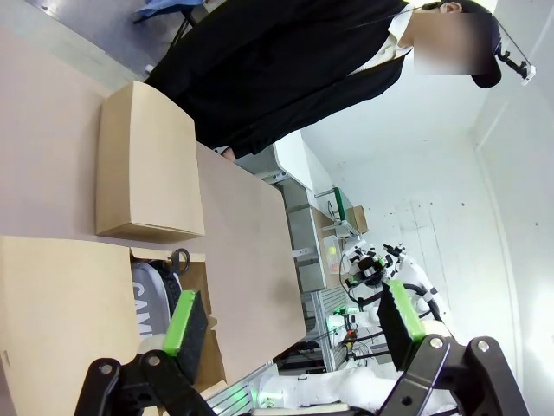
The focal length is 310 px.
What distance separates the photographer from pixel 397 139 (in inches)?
124.39

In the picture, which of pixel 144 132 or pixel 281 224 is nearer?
pixel 144 132

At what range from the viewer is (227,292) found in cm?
74.6

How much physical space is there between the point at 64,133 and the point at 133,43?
1743 millimetres

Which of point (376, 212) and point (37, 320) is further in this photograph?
point (376, 212)

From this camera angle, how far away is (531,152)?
2001mm

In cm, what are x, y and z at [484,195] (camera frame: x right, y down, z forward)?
(230.8, -19.0, 296.8)

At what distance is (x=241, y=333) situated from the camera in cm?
75.6

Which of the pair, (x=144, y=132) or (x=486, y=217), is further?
(x=486, y=217)

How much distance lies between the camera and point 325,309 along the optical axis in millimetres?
2012

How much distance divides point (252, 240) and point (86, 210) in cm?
57.6

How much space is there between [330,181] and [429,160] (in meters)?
1.440

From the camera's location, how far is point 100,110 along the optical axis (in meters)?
0.481

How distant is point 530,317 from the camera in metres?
2.320

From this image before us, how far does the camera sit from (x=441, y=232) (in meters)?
3.069

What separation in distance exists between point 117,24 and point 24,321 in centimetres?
203.5

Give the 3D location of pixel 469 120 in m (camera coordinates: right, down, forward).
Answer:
(2.081, -0.998, 2.850)

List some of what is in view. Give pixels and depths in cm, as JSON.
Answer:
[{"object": "box", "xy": [148, 173], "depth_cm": 45.1}, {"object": "pencil case", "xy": [149, 299], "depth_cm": 43.2}]
